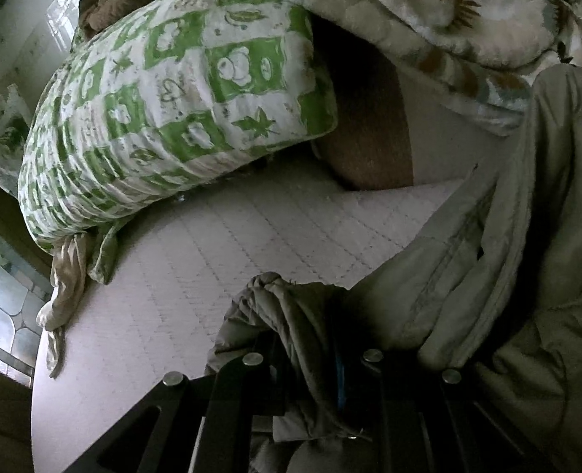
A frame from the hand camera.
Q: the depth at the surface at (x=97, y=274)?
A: 268 millimeters
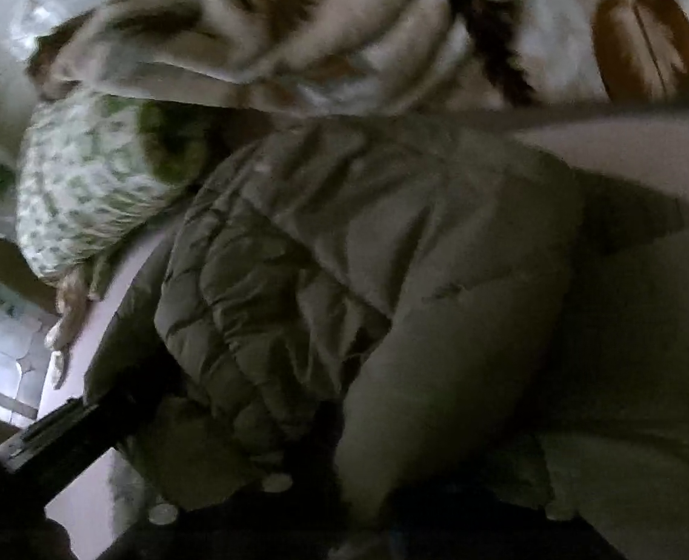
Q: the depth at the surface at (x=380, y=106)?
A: 297 millimeters
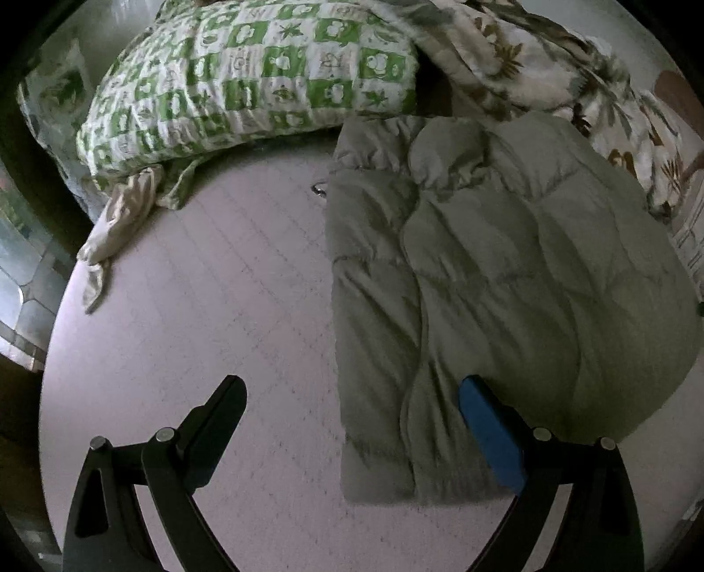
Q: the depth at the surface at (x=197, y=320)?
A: 231 millimeters
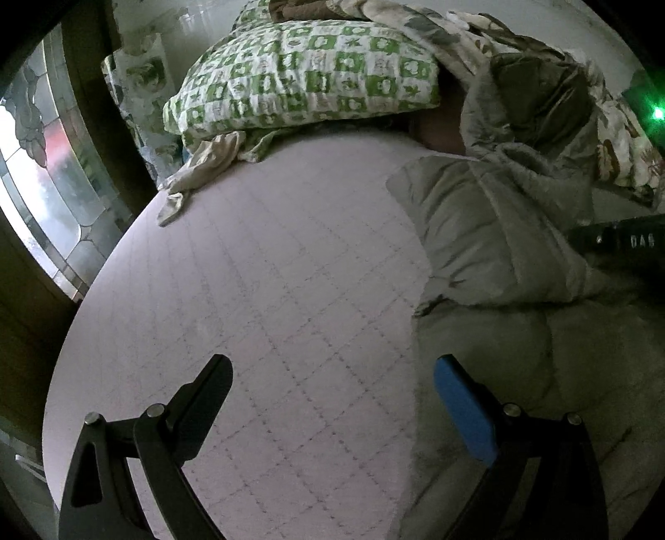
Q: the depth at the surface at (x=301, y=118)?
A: 373 millimeters
